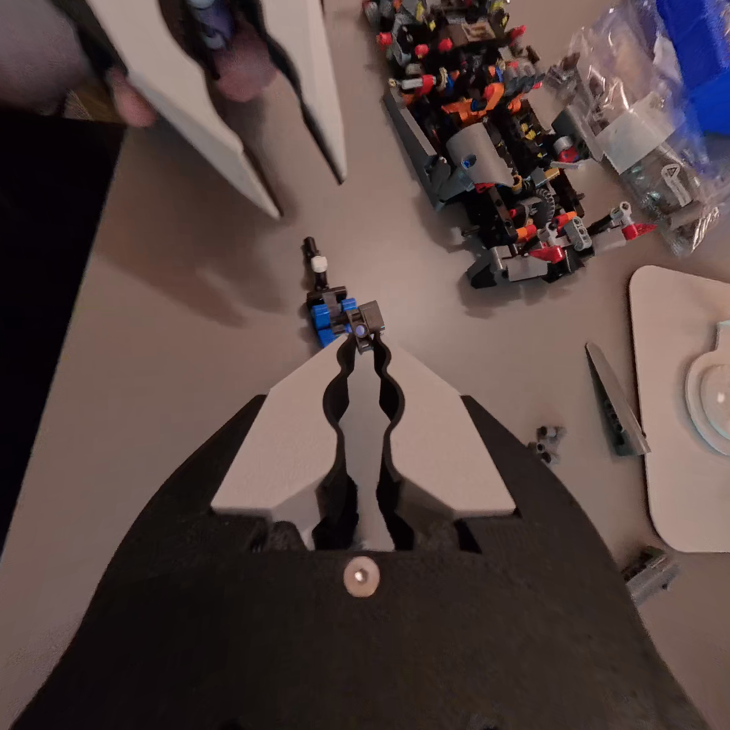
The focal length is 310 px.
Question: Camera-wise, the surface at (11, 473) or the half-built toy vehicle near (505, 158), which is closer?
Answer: surface at (11, 473)

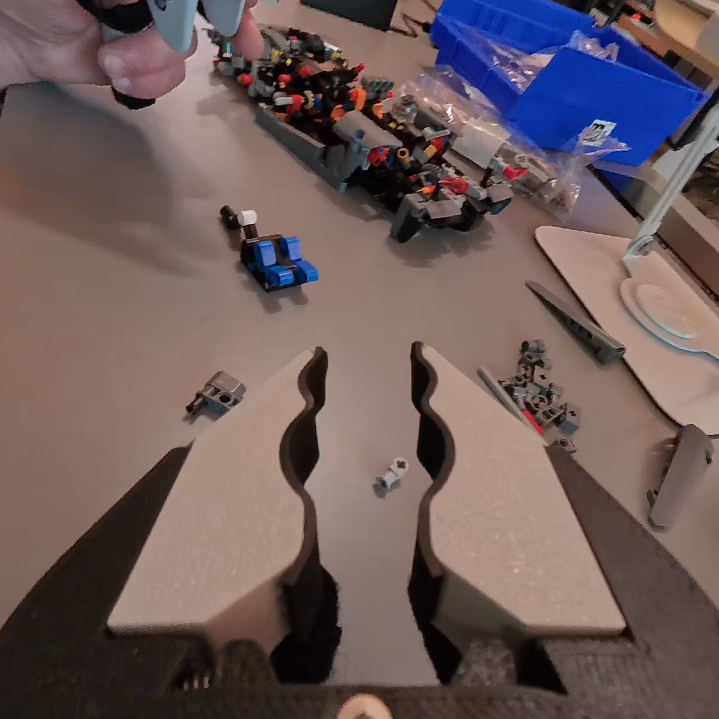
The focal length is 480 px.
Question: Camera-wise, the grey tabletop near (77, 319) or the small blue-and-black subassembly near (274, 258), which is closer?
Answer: grey tabletop

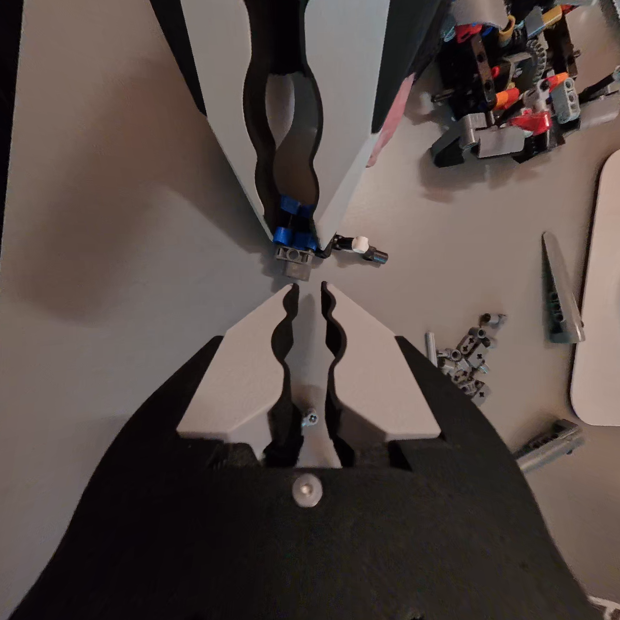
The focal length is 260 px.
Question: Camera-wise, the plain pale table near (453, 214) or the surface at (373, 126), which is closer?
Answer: surface at (373, 126)

